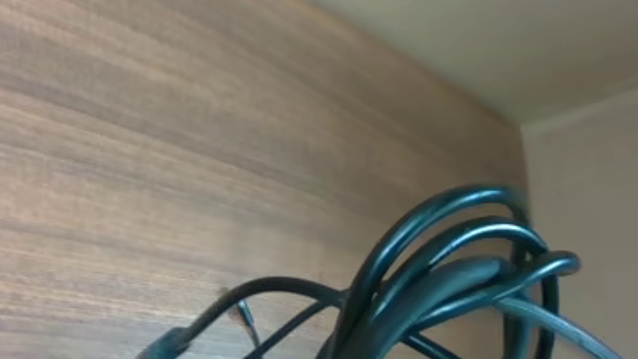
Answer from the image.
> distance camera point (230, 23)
Around 58.3 cm.
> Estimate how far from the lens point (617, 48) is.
Its depth is about 77.1 cm.
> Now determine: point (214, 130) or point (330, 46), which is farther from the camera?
Looks like point (330, 46).
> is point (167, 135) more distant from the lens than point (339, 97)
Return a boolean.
False
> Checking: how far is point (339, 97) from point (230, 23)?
Somewhere around 15.7 cm.
